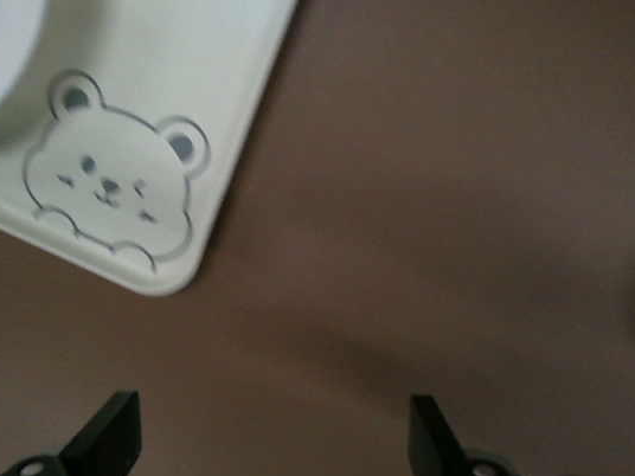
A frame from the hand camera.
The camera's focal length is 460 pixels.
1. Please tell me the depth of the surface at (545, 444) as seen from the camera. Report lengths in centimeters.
Around 30.1 cm.
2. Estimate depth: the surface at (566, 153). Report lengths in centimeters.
Around 25.3 cm.
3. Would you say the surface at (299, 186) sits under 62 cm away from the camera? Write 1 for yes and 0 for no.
1
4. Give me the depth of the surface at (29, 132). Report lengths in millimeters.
Around 283 mm.
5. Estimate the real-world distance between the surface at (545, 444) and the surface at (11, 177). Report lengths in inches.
Around 15.4 in.
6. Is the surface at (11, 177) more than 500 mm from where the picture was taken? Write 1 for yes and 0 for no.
0
